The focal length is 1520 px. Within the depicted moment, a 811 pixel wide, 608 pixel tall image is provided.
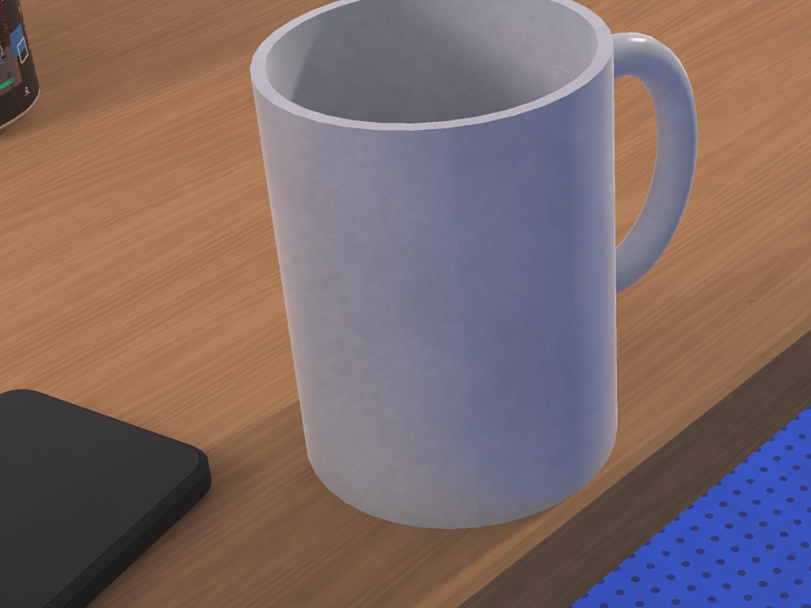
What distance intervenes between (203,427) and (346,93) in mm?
91

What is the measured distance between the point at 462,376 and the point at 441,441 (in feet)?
0.06

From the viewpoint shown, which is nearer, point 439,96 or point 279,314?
point 439,96

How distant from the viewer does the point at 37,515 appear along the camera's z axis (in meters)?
0.34

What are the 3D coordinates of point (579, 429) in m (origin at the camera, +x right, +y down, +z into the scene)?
(0.039, 0.028, 0.338)

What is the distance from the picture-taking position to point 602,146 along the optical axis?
0.31m

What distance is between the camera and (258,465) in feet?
1.20

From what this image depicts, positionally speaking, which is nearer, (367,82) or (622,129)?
(367,82)

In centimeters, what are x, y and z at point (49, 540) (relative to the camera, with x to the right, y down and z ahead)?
(-7.8, 5.2, 33.4)

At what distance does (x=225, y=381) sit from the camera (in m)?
0.40

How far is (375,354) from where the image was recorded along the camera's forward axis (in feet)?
1.04

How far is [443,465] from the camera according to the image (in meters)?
0.33

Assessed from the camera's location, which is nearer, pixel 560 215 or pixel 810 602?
pixel 560 215

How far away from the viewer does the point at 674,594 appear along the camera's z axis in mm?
1596

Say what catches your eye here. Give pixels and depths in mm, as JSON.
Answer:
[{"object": "mug", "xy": [459, 243], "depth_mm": 299}]

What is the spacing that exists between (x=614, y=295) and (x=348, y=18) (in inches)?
3.42

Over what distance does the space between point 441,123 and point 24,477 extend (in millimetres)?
138

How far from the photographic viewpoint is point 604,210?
320 millimetres
